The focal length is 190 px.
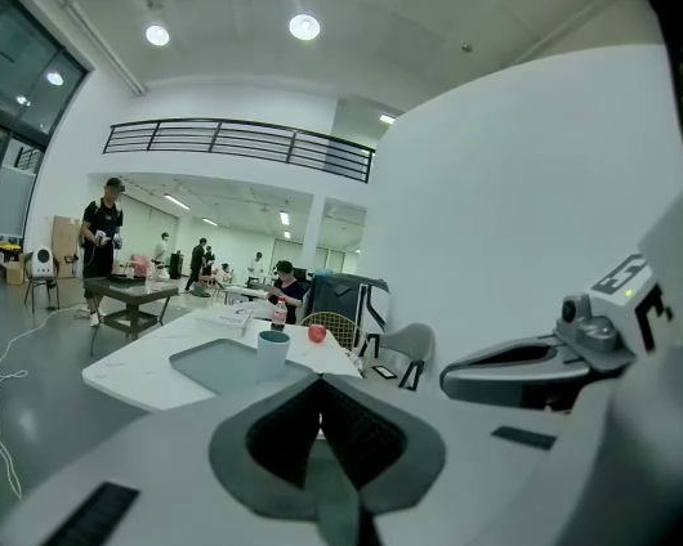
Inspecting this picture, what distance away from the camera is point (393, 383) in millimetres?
1126

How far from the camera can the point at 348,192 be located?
3.262 meters

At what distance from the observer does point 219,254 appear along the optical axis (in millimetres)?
5205

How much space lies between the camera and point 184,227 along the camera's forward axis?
4.920 m

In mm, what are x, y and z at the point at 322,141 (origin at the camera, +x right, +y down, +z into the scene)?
(-298, -2525, 3307)

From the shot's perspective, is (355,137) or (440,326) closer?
(440,326)

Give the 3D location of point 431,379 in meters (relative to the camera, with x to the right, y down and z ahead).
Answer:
(0.659, 0.753, 1.254)

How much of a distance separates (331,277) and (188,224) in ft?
19.422

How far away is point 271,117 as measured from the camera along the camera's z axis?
3.141 metres

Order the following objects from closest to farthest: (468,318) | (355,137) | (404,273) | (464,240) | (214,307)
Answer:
(214,307), (468,318), (464,240), (404,273), (355,137)

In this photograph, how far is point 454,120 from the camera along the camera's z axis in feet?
4.665

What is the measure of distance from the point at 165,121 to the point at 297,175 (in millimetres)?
3341

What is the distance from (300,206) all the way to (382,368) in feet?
12.897

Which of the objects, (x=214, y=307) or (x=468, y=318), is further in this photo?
(x=468, y=318)

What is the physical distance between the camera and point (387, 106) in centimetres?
337.3

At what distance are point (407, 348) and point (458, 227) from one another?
98.7cm

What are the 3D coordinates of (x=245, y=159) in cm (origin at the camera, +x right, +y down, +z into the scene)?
(-164.9, -205.8, 292.0)

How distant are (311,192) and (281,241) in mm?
2986

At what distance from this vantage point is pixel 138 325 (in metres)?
1.008

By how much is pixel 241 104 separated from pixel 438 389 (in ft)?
17.684

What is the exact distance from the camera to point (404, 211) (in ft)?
7.005

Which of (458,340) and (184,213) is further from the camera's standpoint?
(184,213)

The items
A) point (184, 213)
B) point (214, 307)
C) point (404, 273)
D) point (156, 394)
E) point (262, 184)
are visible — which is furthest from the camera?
point (184, 213)
